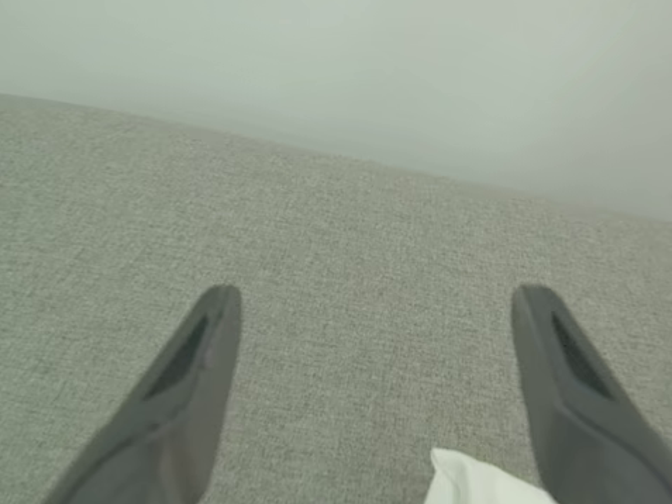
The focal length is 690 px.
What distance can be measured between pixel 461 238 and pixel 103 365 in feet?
0.520

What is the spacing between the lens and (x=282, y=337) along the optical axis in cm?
24.3

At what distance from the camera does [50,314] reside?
24.3 cm

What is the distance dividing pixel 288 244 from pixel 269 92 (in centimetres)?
24.3

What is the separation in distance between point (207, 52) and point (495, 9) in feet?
0.658

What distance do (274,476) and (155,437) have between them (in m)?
0.132

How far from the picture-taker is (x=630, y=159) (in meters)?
0.481

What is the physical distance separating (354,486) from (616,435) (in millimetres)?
140

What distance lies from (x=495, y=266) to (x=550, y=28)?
218 mm

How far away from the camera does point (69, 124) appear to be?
1.166ft

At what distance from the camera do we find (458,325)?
0.258m

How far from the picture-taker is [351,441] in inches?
8.43

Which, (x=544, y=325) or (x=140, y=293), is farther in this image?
(x=140, y=293)

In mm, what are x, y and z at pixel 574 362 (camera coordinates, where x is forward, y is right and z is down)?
(88, 31, 14)

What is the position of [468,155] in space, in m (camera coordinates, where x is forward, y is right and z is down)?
(0.502, 0.097, -0.071)

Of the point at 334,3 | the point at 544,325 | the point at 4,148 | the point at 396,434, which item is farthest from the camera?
the point at 334,3

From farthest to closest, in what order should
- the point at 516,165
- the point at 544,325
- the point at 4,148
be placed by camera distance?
1. the point at 516,165
2. the point at 4,148
3. the point at 544,325

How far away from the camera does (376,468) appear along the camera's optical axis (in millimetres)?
207

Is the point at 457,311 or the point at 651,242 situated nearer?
the point at 457,311

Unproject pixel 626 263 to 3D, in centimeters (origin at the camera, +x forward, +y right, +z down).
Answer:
(30.6, 13.1, 0.6)

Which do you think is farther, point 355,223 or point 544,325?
point 355,223

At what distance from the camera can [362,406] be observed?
0.225 metres

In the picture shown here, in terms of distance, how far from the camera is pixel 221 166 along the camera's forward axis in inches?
13.15
